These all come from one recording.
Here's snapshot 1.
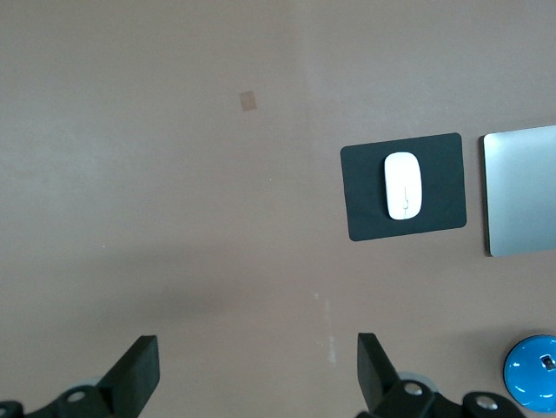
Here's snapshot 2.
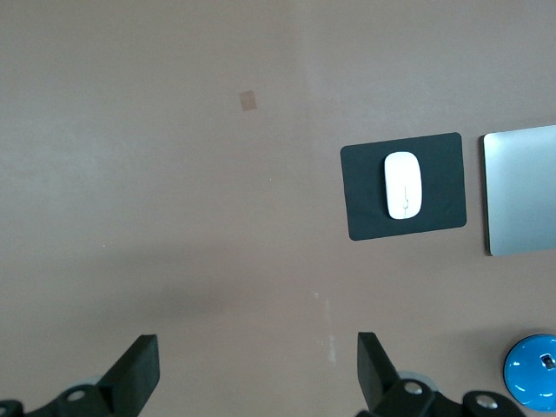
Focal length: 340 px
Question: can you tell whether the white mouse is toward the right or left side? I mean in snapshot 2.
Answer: Right

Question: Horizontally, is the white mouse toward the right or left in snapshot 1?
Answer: Right

